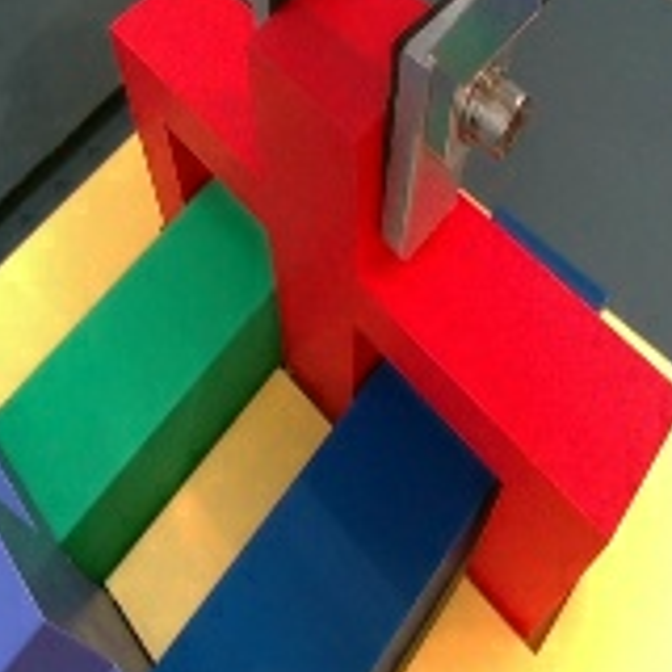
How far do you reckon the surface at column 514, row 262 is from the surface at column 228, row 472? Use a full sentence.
Between the surface at column 514, row 262 and the surface at column 228, row 472, the distance is 0.099 meters.
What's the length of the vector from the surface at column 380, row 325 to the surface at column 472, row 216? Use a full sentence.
Between the surface at column 380, row 325 and the surface at column 472, row 216, the distance is 0.028 meters.
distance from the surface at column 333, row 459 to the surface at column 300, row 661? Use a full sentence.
distance from the surface at column 333, row 459 to the surface at column 300, row 661 is roughly 0.036 meters
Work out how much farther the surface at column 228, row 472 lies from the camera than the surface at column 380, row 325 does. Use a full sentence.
The range offset of the surface at column 228, row 472 beyond the surface at column 380, row 325 is 0.053 meters.
